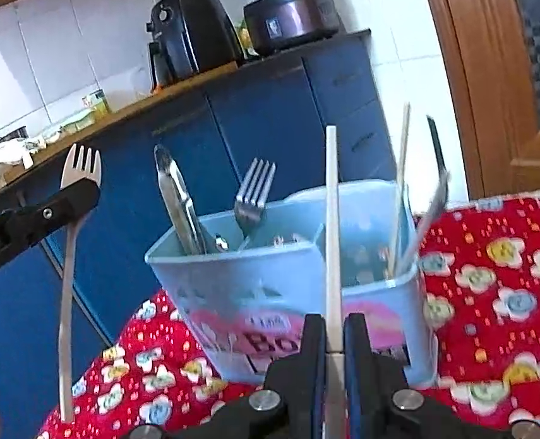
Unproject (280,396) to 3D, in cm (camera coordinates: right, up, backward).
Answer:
(0.1, -3.9, -8.0)

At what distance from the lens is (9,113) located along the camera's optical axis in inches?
36.56

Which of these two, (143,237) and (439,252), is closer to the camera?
(439,252)

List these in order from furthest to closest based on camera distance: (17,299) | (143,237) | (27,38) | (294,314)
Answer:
(27,38) > (143,237) > (17,299) > (294,314)

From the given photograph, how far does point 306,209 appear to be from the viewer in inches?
10.86

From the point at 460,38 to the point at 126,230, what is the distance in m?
1.162

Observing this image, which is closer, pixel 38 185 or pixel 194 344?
pixel 194 344

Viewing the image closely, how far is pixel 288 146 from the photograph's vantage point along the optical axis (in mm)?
1058

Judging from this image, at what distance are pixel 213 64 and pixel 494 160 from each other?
3.363 ft

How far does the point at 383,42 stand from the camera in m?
1.285

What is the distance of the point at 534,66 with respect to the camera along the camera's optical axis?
0.973 meters

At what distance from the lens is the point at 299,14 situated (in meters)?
1.132

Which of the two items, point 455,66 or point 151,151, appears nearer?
point 151,151

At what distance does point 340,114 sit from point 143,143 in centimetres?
71.2

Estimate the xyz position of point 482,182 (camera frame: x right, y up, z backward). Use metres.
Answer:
(0.800, 0.147, -1.306)

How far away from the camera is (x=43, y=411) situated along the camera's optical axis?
1.920ft

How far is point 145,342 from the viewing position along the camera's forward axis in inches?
17.27

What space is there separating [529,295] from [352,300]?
179 millimetres

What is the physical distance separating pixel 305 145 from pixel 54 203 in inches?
38.12

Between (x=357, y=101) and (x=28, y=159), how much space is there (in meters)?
1.078

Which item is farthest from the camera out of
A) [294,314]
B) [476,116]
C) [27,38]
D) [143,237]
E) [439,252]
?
[476,116]

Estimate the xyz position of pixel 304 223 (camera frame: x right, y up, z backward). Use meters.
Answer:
(0.025, -0.003, -0.280)

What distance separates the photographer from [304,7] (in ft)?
3.680
